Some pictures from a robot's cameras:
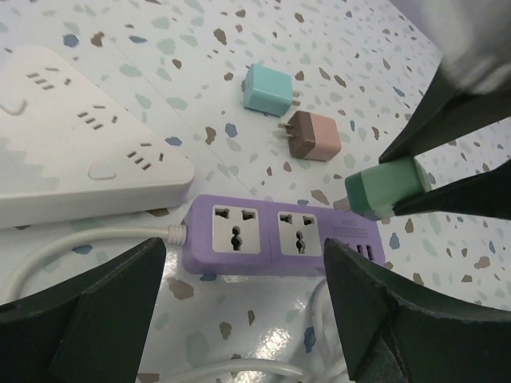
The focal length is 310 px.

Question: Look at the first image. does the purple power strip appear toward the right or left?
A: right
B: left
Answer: A

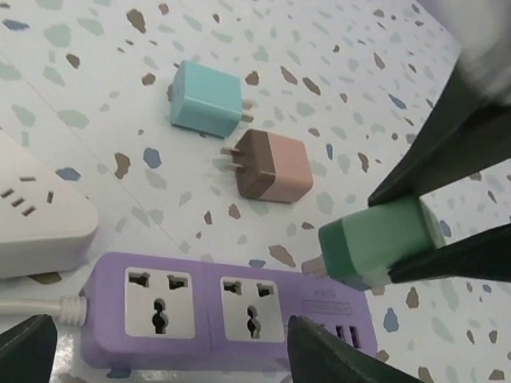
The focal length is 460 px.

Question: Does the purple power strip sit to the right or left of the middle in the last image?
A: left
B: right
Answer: B

